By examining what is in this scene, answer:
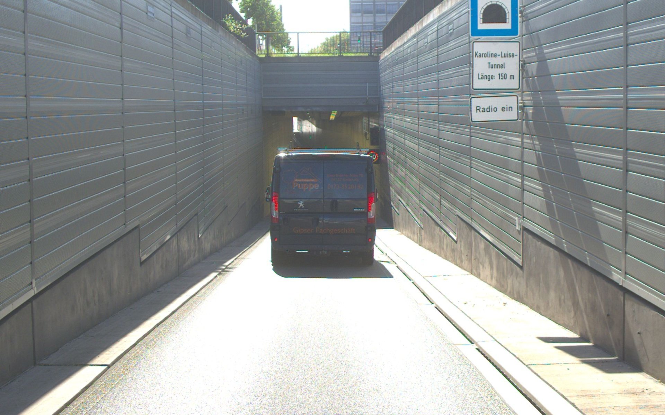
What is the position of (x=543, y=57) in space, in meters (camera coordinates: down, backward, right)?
(-1.73, -14.14, 2.54)

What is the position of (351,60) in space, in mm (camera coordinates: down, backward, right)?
(-5922, -49266, 881)

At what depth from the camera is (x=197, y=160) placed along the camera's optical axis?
69.3ft

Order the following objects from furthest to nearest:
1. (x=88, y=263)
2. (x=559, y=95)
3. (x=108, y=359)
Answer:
(x=559, y=95) → (x=88, y=263) → (x=108, y=359)

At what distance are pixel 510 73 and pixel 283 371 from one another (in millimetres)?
5898

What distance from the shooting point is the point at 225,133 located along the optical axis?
2736cm

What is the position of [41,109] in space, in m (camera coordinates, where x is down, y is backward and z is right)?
(-0.77, -9.77, -2.38)

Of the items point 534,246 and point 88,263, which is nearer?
point 88,263

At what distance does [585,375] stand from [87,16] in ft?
19.4

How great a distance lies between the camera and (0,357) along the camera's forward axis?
851 cm

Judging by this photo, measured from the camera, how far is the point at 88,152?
38.5ft

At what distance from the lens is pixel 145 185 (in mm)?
15359

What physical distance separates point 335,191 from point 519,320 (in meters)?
8.89

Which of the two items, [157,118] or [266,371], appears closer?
[266,371]

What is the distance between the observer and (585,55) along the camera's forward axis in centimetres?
1147

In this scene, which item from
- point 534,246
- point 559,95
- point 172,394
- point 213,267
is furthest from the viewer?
point 213,267

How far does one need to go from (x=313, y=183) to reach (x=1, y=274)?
13630 mm

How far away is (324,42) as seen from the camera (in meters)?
49.3

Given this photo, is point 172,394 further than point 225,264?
No

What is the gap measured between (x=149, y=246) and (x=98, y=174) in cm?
343

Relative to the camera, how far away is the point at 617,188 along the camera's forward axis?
33.8 feet

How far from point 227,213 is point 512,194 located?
12.2 metres

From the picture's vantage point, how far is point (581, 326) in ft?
38.8
